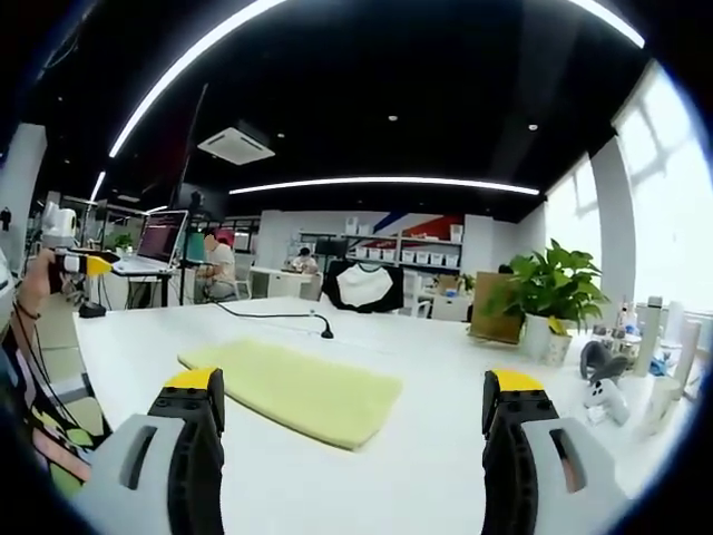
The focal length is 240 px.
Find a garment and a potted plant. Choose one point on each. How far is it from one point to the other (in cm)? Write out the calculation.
Garment: at (354, 287), depth ≈ 132.7 cm
Potted plant: at (550, 284), depth ≈ 47.8 cm
Gap across the image ≈ 54.1 cm
Depth gap = 132.7 - 47.8 = 84.9 cm
Straight-line distance = sqrt(gap across the image^2 + depth gap^2) = sqrt(54.1^2 + 84.9^2) = 100.7 cm
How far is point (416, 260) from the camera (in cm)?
508.4
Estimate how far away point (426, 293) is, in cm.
307.5
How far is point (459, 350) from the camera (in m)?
0.624
